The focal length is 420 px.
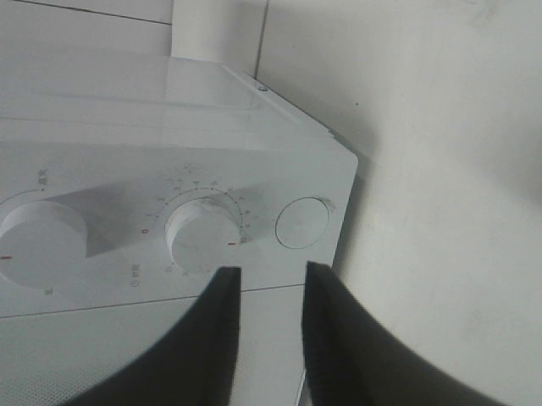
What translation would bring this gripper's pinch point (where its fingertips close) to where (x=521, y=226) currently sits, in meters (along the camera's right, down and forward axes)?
(0.102, -0.015, 0.054)

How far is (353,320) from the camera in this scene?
0.283ft

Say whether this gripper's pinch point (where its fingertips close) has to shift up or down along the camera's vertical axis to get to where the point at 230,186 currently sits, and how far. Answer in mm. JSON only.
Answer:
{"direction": "up", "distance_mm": 31}

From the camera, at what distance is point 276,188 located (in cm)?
24.0

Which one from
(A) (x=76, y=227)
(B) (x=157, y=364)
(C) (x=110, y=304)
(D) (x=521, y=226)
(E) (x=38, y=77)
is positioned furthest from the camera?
(E) (x=38, y=77)

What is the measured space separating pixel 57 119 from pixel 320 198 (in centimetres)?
14.9

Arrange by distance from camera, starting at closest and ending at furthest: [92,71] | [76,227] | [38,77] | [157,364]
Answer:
1. [157,364]
2. [76,227]
3. [38,77]
4. [92,71]

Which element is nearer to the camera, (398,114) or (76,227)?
(76,227)

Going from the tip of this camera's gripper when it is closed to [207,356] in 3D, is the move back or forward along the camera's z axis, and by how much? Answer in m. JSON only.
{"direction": "back", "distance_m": 0.047}

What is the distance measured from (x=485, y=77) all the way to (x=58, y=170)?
20.0 cm

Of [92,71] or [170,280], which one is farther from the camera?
[92,71]

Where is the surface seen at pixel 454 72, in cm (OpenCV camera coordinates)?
(9.0, -5.6, 21.0)

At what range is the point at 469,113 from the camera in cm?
20.0

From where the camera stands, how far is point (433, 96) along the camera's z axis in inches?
8.76

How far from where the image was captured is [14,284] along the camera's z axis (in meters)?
0.21

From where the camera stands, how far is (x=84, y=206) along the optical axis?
207 millimetres

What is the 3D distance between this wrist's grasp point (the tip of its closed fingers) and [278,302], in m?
0.16

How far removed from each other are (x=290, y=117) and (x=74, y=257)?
0.585 feet

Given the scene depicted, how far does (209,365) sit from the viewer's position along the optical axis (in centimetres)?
7.0

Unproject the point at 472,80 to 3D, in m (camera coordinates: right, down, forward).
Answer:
(0.094, -0.050, 0.200)

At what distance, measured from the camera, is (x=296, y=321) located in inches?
11.47

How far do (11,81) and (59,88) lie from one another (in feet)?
0.09

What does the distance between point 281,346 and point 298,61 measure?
23.4 centimetres

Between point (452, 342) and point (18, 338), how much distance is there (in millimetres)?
221

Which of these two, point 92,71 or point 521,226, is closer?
point 521,226

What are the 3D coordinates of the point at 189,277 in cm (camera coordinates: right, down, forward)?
(-4.7, 5.3, 24.5)

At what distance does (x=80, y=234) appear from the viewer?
19.6 centimetres
